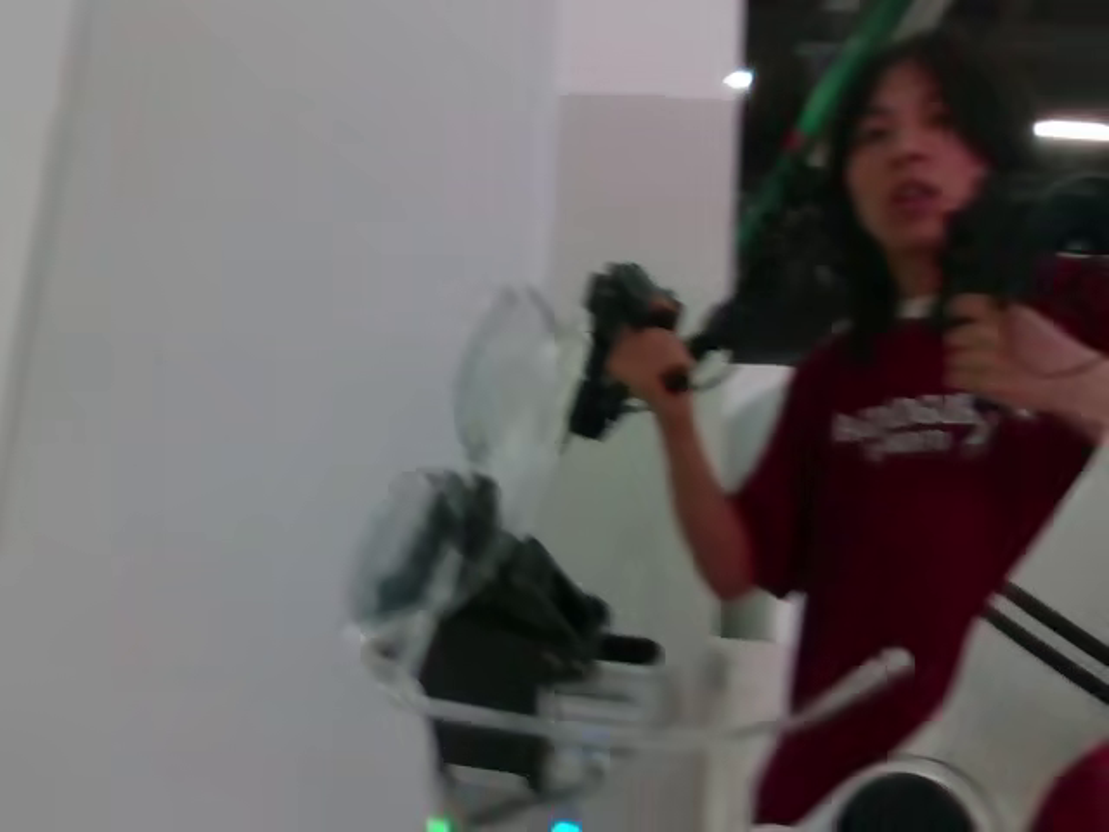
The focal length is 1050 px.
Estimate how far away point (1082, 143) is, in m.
3.22
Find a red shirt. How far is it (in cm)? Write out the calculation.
Position in the image: (891, 503)
Opposite edges: (738, 509), (962, 644)
Size in pixels = √((962 − 738)² + (644 − 509)²) = 262 px
Physical size ≈ 26.4 cm
Distance = focal length × physical size / size in pixels = 1050 × 26.4 / 262 = 105.8 cm
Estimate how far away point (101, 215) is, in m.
0.78
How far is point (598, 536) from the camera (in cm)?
165.6
